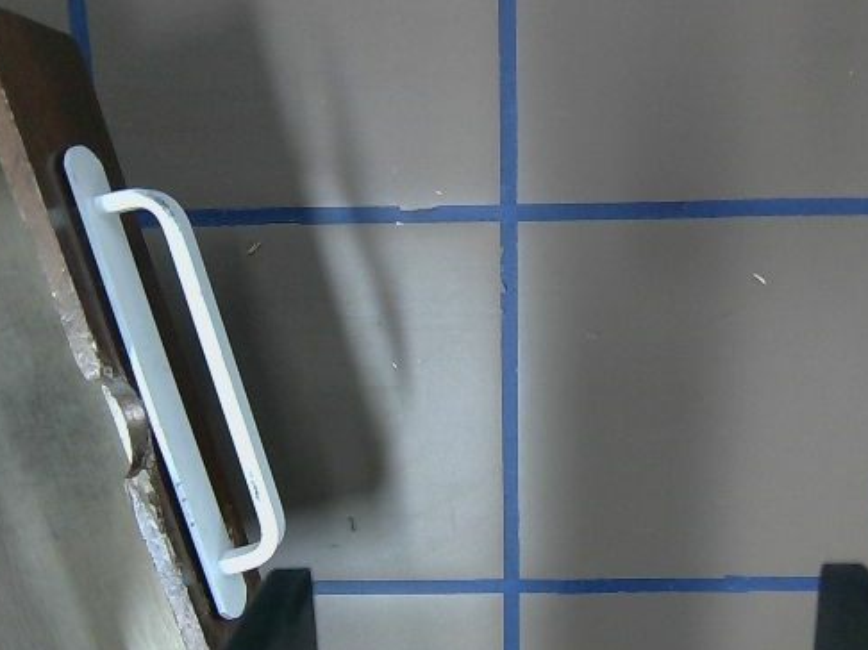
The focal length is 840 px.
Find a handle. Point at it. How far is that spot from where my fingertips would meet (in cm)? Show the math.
Where the fingertips would meet: at (563, 585), depth ≈ 15.9 cm
Handle: at (102, 206), depth ≈ 32.9 cm
Ahead = object depth - fingertip depth = 32.9 - 15.9 = 17.0 cm
Right of the fingertips ≈ -17.0 cm
Down from the fingertips ≈ -10.8 cm
Total distance = √(ahead² + right² + down²) = √(17.0² + (-17.0)² + (-10.8)²) = 26.4 cm
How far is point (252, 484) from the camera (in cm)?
35.4
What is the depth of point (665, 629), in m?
0.545
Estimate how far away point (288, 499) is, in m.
0.528
